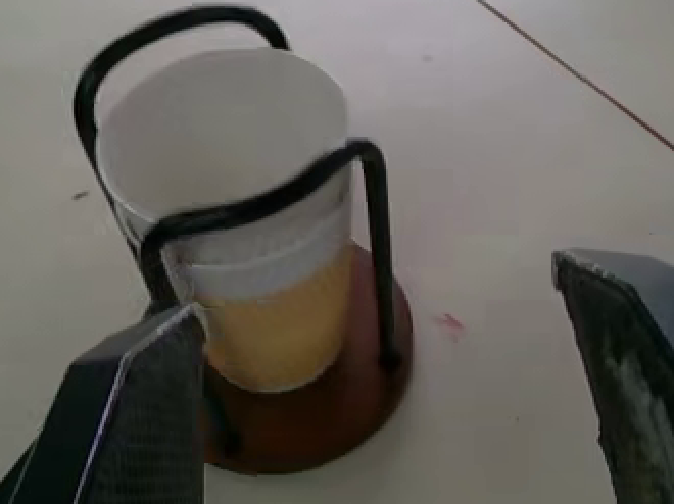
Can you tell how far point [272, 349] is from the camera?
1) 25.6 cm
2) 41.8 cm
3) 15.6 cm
1)
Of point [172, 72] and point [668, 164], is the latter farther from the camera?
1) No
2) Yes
2)
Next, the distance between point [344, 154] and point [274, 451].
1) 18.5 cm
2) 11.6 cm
2)
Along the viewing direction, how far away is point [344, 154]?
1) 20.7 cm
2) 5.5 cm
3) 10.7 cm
1)
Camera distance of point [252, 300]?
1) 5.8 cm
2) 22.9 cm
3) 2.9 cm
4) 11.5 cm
2)
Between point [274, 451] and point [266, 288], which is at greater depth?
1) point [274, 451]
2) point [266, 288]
1)
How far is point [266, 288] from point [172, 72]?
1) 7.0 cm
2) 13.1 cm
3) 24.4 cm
1)
